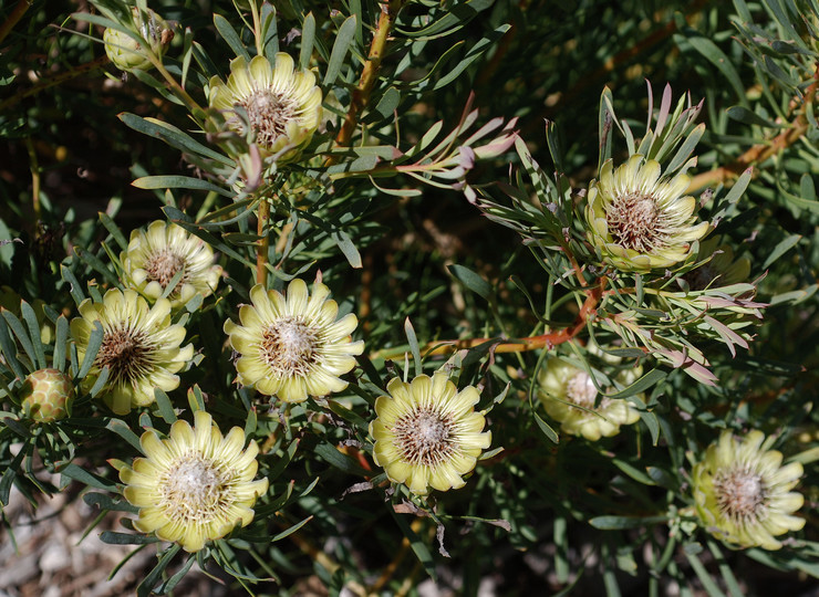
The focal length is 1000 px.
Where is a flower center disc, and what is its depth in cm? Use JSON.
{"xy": [194, 489], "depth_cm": 32.8}
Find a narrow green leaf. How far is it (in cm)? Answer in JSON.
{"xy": [172, 136], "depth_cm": 31.8}
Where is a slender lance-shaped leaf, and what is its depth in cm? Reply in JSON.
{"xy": [340, 50], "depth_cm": 32.4}
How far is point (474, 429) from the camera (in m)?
0.35
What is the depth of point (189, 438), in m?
0.34
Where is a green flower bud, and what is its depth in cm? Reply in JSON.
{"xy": [132, 46], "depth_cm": 33.5}
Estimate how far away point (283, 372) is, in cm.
34.0
